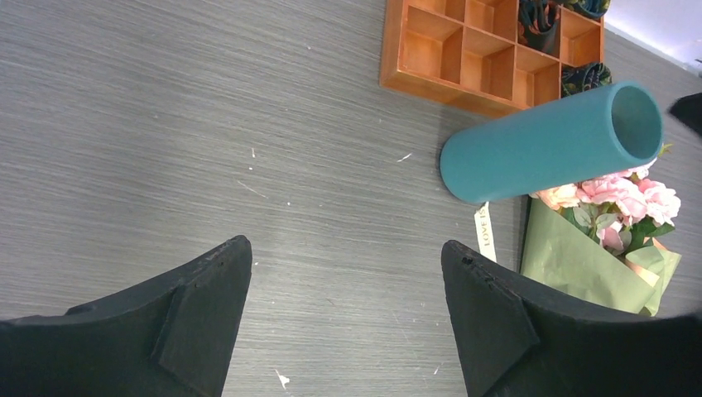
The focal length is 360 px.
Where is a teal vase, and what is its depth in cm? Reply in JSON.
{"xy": [589, 136], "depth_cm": 29.0}
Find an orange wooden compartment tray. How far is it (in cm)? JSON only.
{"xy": [457, 61], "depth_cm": 45.2}
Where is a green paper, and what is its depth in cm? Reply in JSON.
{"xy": [566, 260], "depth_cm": 45.7}
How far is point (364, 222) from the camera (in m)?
0.43
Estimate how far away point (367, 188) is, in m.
0.43
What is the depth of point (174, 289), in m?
0.09
